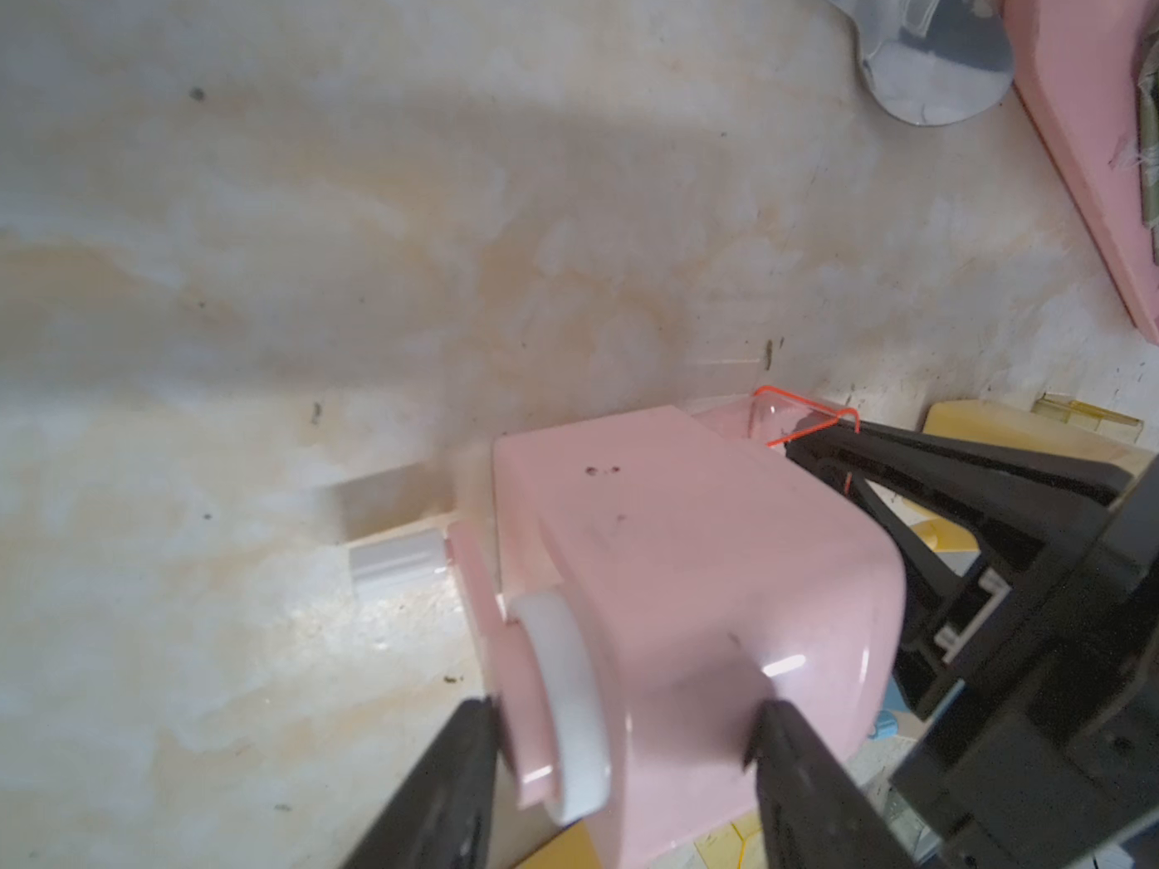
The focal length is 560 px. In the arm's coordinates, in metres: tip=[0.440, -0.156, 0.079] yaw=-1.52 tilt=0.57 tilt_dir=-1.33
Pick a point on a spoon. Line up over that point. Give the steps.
Spoon: at (931, 33)
Where the gripper would land: (601, 702)
Offset right in the image ~ 0.136 m
Offset up in the image ~ 0.112 m
Image right, in the arm's axes = (cos(yaw), sin(yaw)) = (cos(-1.52), sin(-1.52)) = (0.051, -0.999)
Image up, in the arm's axes = (-sin(yaw), cos(yaw)) = (0.999, 0.051)
Move = offset right * image right + offset up * image up = 0.136 * (0.051, -0.999) + 0.112 * (0.999, 0.051) = (0.119, -0.130) m
New position = tip + move = (0.440, -0.156) + (0.119, -0.130) = (0.559, -0.286) m
Length of the move = sqrt(0.119**2 + (-0.130)**2) = 0.176 m
Already lined up (within 0.02 m)? 0.176 >= 0.02, so no
